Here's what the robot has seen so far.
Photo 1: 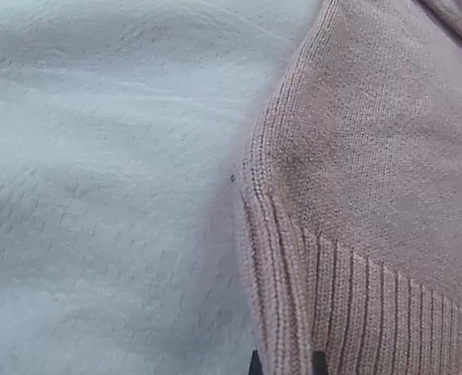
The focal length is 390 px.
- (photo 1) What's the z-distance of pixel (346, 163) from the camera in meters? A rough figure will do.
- About 0.17 m
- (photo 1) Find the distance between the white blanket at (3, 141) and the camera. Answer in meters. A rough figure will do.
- About 0.14 m
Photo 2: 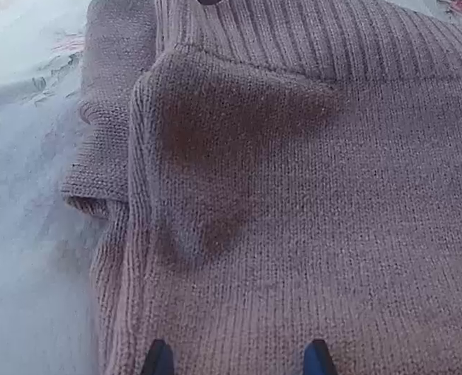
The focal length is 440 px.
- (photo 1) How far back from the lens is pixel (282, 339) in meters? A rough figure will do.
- About 0.10 m
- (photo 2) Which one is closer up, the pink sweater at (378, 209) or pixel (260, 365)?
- Pixel (260, 365)
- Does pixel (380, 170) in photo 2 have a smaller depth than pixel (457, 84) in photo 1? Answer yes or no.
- Yes
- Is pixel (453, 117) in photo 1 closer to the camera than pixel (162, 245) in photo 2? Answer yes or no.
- No
